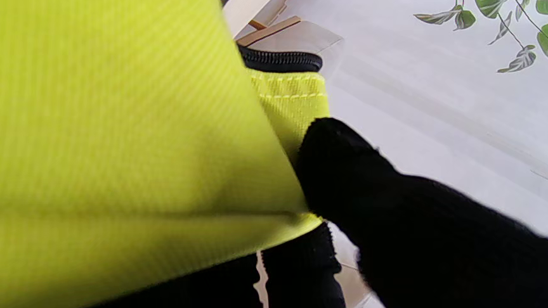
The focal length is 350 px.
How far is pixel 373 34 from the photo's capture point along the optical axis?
2.358ft

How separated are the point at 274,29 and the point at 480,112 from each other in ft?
1.352

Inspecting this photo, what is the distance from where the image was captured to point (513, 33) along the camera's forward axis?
74.8 cm

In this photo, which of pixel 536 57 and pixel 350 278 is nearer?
pixel 350 278

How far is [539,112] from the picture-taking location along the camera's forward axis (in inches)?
25.47

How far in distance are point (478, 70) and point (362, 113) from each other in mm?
281

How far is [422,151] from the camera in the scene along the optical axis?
57.3 cm

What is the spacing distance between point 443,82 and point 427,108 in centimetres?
8.1

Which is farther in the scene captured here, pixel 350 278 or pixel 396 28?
pixel 396 28

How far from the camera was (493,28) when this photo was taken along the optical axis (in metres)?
0.753

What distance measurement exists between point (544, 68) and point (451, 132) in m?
0.283

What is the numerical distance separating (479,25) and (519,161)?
33.0cm

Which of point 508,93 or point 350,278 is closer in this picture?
point 350,278

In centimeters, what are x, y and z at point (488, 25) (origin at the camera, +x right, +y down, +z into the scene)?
(45.1, -27.1, 75.6)

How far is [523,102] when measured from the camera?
25.86 inches

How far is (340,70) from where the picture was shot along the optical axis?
0.647 meters

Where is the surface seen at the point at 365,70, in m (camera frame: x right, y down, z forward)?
(0.169, -0.156, 0.656)

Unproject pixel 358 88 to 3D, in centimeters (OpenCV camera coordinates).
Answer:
(14.9, -11.7, 62.8)

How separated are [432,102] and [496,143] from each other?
0.402 ft

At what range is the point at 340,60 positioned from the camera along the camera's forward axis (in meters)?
0.663

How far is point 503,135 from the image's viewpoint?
0.611 meters
